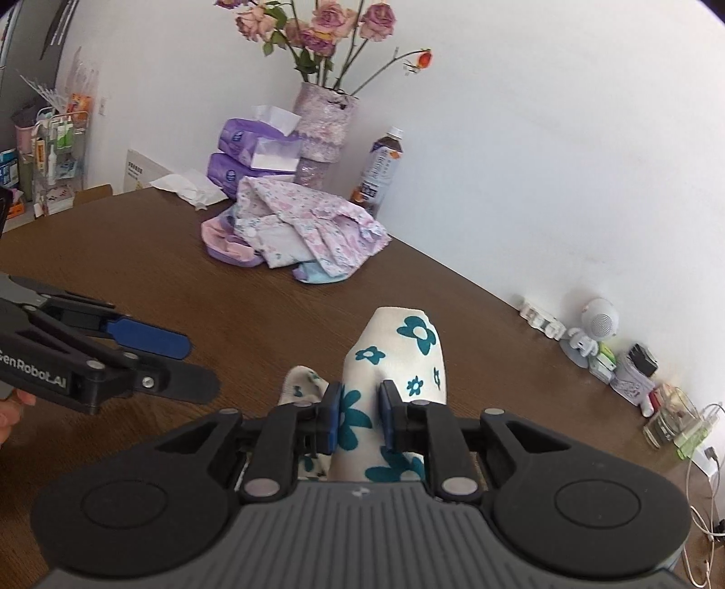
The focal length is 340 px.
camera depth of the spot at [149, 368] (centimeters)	13.0
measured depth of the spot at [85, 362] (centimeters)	9.5
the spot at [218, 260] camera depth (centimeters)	40.5
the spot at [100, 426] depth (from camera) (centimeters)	18.5
